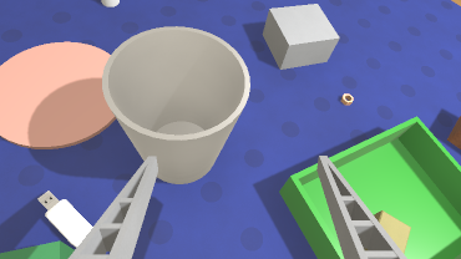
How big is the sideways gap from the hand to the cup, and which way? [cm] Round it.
Looks like 5 centimetres to the left.

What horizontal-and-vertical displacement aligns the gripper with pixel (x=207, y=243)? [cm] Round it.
It needs 2 centimetres to the left and 10 centimetres down.

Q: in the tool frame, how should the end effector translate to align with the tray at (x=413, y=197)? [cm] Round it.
Correction is 14 centimetres to the right and 10 centimetres down.

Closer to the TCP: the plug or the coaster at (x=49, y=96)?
The plug is nearest.

